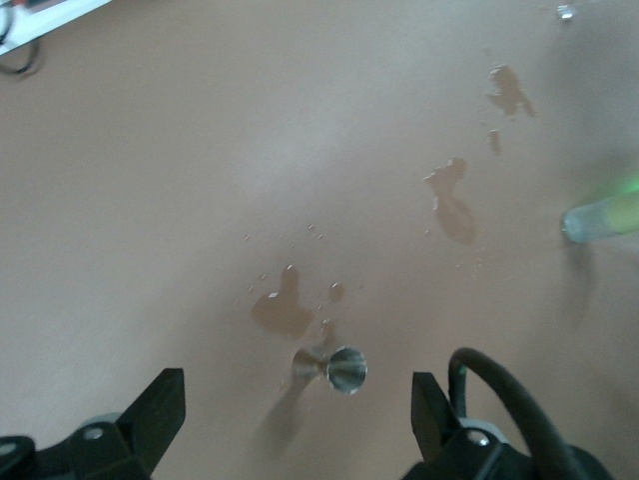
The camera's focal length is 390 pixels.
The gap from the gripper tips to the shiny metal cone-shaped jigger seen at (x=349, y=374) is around 27.3 centimetres.
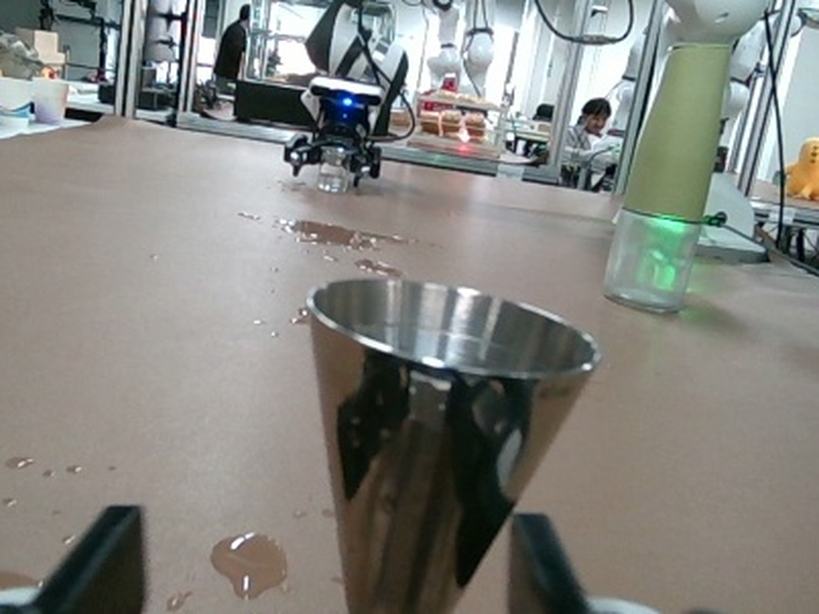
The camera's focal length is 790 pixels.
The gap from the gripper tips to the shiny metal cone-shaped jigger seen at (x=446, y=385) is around 7.6 centimetres.
